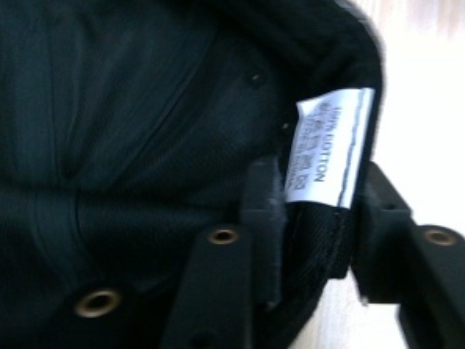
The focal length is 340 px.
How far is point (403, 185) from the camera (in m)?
0.145
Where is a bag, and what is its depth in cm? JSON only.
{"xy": [132, 79], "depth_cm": 14.5}
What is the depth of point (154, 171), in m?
0.132
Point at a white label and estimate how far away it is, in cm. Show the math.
Pixel: (329, 135)
Endpoints: (319, 203), (337, 91)
Apparent size = sqrt((337 - 319)**2 + (203 - 91)**2) = 113 px
Actual size ~ 3.0 cm
Distance from the camera = focal length * actual size / apparent size = 340 * 3.0 / 113 = 9.0 cm
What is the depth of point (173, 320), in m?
0.050
